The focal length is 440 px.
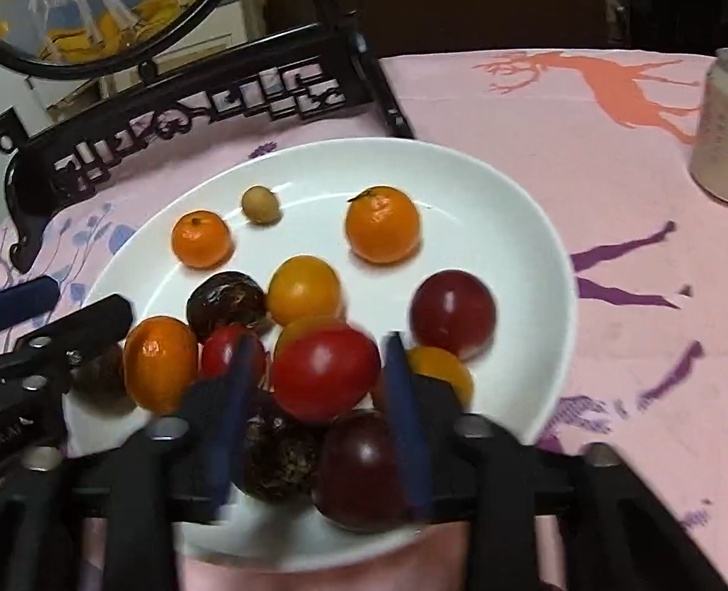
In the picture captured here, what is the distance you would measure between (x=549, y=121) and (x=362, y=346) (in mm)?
278

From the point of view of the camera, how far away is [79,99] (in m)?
1.092

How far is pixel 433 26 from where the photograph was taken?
2.815 feet

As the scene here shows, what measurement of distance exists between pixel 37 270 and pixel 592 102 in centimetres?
52.4

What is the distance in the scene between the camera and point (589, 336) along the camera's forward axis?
185 mm

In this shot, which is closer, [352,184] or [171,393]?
[171,393]

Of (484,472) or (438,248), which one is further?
(438,248)

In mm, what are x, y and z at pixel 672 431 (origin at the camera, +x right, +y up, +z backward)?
(132, -62, -145)

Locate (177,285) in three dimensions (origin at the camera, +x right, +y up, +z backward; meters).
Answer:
(-0.116, 0.004, -0.254)

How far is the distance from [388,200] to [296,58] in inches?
7.57

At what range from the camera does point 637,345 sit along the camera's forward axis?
0.571 ft

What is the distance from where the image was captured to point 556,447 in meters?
0.158

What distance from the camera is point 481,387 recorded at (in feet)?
0.574

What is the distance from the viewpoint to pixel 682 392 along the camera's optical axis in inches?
6.03

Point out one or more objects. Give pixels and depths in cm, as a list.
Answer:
- red tomato (325,372): 11.4 cm

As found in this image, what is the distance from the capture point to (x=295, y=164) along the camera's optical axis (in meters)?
0.284

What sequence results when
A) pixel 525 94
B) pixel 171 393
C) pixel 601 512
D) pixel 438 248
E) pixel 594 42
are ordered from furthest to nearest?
1. pixel 594 42
2. pixel 525 94
3. pixel 438 248
4. pixel 171 393
5. pixel 601 512

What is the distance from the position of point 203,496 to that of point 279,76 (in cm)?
34.5
